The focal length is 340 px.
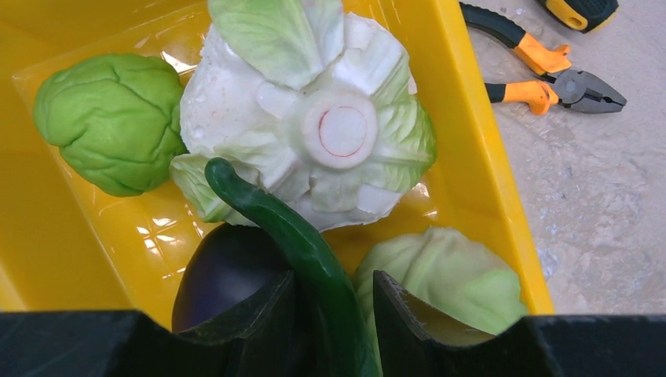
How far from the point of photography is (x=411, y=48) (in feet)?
0.63

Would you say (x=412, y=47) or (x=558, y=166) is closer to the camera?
(x=412, y=47)

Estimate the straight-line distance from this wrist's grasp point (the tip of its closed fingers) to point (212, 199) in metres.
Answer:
0.06

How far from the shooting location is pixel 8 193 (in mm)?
165

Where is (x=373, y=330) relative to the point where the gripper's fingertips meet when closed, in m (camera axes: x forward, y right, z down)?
(0.007, 0.018, 0.026)

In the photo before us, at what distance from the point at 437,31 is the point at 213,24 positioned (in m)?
0.10

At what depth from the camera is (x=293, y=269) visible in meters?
0.13

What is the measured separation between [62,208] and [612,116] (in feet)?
1.17

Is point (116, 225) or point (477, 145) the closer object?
point (477, 145)

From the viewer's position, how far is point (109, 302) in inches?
7.89

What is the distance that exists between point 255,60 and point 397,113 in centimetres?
6.6

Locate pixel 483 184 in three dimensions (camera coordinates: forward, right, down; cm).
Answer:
(17.6, 7.5, -0.4)

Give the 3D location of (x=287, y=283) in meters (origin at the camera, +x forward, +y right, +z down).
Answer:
(0.119, -0.018, 0.031)

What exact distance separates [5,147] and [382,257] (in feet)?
0.67

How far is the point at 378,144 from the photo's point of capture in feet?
0.49

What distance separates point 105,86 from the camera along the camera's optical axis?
0.14 meters

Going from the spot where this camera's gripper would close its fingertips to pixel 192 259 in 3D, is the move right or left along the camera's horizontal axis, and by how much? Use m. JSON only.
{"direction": "left", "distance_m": 0.071}

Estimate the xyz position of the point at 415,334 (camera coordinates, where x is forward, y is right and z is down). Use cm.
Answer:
(7.2, 1.6, 3.0)

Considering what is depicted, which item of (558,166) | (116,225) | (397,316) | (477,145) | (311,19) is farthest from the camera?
(558,166)

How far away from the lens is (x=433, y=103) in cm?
19.1

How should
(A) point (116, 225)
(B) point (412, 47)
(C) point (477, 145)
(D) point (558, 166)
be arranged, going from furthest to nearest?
(D) point (558, 166), (A) point (116, 225), (B) point (412, 47), (C) point (477, 145)

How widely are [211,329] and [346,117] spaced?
3.43 inches

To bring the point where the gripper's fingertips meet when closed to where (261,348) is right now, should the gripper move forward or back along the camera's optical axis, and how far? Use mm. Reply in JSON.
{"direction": "back", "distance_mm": 74}

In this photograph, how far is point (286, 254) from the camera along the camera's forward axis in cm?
13.0

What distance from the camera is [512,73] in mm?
223

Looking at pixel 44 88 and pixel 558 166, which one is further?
pixel 558 166

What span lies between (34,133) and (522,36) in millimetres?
296
